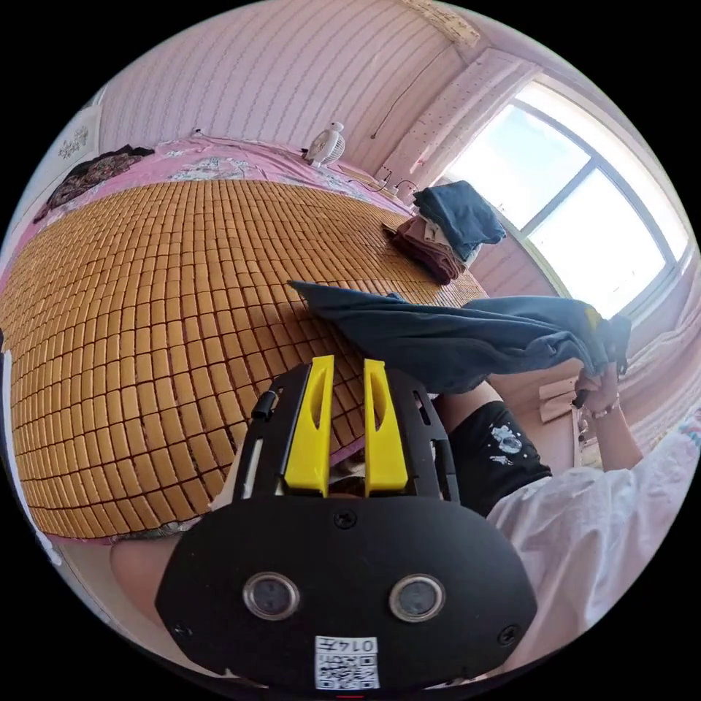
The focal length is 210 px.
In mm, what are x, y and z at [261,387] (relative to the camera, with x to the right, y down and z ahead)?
(-122, 39, 257)

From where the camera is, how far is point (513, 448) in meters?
0.29

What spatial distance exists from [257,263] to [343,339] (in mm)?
235

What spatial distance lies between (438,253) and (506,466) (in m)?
0.65

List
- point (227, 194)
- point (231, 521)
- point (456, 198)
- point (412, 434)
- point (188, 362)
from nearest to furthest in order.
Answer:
point (231, 521)
point (412, 434)
point (188, 362)
point (227, 194)
point (456, 198)

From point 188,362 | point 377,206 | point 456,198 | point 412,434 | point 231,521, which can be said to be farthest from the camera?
point 377,206

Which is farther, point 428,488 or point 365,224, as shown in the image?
point 365,224

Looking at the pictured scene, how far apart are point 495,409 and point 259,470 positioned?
490 millimetres

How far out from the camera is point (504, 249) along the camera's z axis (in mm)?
1282

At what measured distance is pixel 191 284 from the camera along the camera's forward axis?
26.8 cm

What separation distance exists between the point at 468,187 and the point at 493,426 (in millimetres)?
870

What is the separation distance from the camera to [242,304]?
300 mm

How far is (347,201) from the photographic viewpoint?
0.77 metres

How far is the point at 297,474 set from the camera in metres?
0.06

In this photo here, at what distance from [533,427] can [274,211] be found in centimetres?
210.8

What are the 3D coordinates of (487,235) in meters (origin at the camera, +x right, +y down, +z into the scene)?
(0.500, -0.456, 0.590)

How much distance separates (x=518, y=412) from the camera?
155.0 cm

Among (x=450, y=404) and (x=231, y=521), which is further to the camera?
(x=450, y=404)

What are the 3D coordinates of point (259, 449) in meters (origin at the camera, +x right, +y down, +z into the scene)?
(-0.036, 0.035, 0.069)

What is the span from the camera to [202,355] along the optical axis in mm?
235

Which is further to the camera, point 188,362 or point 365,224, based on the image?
point 365,224

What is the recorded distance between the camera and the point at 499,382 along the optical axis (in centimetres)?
162.6

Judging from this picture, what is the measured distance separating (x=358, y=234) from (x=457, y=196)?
41.4cm
